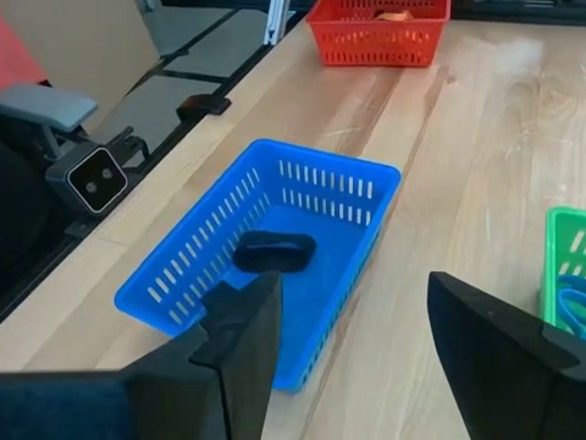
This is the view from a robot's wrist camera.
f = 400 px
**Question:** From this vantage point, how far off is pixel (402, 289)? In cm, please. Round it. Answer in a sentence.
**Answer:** The depth is 26 centimeters.

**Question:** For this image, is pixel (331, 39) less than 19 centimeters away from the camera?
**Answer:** No

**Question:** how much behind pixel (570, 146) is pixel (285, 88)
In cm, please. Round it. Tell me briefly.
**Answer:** Roughly 13 centimeters.

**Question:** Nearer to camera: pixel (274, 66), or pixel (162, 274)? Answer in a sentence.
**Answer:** That would be pixel (162, 274).

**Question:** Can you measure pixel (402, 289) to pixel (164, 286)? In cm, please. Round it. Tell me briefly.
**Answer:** Around 15 centimeters, point to point.

